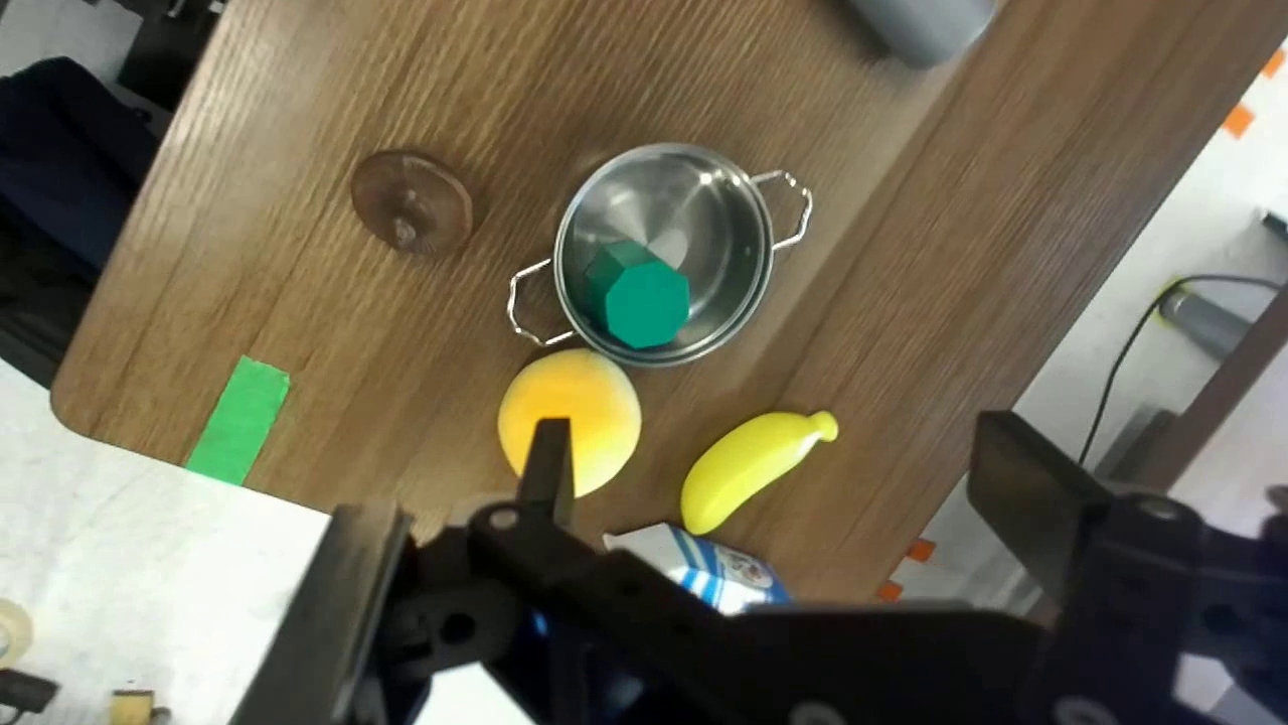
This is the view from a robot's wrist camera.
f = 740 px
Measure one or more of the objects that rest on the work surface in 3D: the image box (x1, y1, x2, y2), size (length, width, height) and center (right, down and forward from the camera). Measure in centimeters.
- brown wooden disc: [351, 151, 474, 255], [4.4, 3.5, 3.0], [-8.9, -6.4, 28.8] cm
- yellow banana: [681, 411, 838, 535], [9.3, 3.4, 2.4], [5.4, 4.9, 38.1] cm

